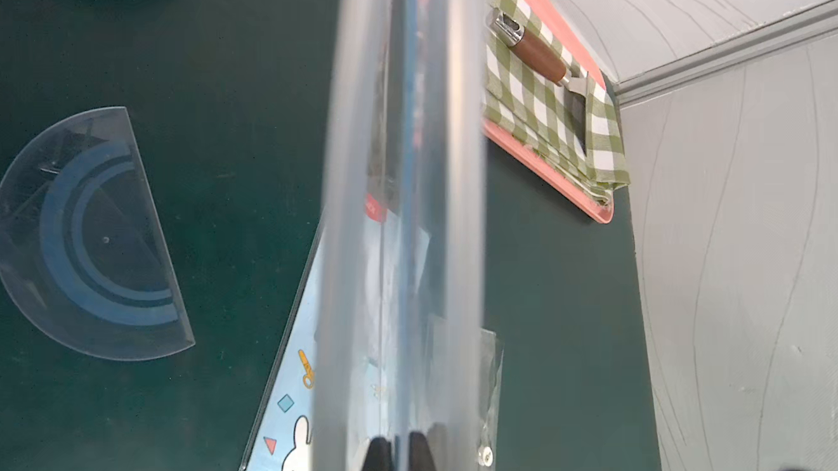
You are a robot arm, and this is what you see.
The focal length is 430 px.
How should I move — left/right, up/down — so the gripper aims at the protractor at x=92, y=234, in cm? Return JSON. Positive means right and up.
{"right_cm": -12.3, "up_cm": 0.6}

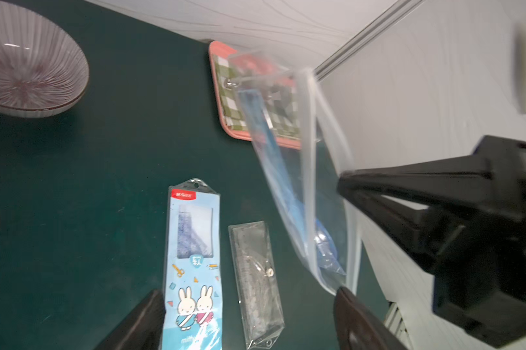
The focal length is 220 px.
How should I move — left/right, up/down — so the gripper aims at the ribbed bowl at x=9, y=59, in cm? Return JSON. Positive means right and up.
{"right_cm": -25.1, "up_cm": 9.0}

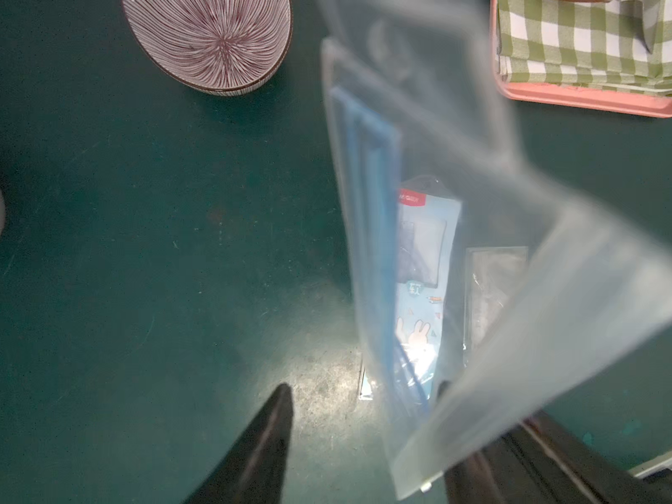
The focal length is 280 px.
How should I move — left/right, up/down — so the gripper aims at the bowl at x=208, y=39, in cm? Return JSON. Positive means right and up.
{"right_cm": -12.4, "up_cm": 12.2}

